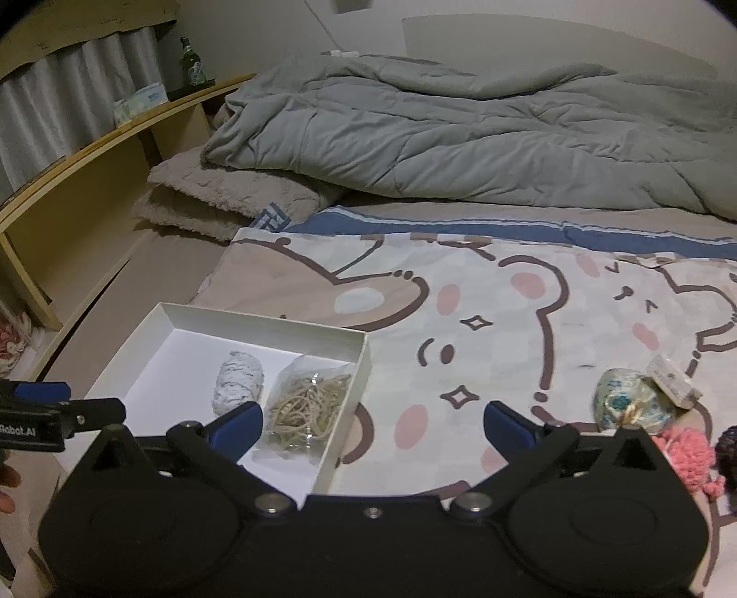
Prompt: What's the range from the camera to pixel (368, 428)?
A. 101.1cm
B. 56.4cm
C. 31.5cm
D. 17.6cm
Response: C. 31.5cm

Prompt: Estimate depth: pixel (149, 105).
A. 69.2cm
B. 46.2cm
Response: A. 69.2cm

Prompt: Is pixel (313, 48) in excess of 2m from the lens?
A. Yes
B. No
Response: B. No

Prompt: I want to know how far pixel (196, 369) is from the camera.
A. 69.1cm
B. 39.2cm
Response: B. 39.2cm

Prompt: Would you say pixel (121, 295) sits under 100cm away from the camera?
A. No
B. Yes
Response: B. Yes

